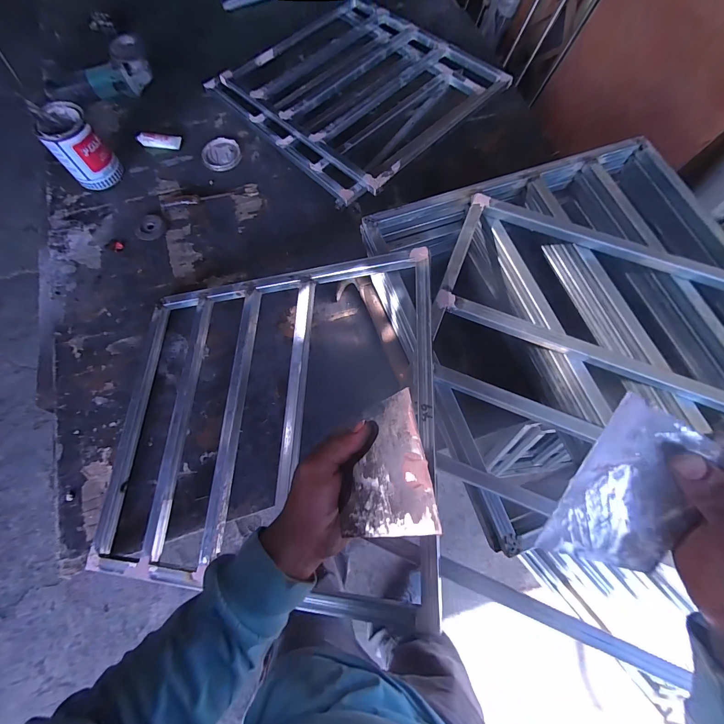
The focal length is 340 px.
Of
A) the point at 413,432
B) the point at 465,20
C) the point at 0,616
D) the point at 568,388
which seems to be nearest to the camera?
the point at 413,432

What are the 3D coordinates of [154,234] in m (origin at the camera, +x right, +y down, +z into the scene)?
(-0.459, -0.283, 0.751)

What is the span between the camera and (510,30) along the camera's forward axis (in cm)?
124.8

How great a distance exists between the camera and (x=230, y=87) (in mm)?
843

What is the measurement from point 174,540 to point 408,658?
0.544m

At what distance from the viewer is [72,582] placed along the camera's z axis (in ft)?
3.967

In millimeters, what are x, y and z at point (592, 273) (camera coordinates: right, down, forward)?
(371, -142, 544)

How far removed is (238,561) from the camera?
302 mm

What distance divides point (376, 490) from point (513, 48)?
5.299 ft

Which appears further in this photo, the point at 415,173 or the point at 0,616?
the point at 0,616

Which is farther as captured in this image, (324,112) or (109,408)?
(324,112)

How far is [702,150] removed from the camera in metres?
0.775

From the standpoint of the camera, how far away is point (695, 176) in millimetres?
836

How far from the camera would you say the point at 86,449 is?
612 mm

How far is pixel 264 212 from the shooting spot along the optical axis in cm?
78.2

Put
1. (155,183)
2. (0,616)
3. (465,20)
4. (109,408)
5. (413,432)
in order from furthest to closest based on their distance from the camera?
(0,616)
(465,20)
(155,183)
(109,408)
(413,432)

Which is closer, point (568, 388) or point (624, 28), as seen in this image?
point (568, 388)

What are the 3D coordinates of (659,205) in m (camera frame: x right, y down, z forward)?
(0.545, -0.286, 0.619)

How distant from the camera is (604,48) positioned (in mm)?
890

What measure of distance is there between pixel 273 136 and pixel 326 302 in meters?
0.454

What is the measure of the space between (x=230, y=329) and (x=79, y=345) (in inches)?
11.62

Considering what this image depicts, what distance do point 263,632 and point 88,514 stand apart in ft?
1.606

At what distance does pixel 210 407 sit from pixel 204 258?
332 mm
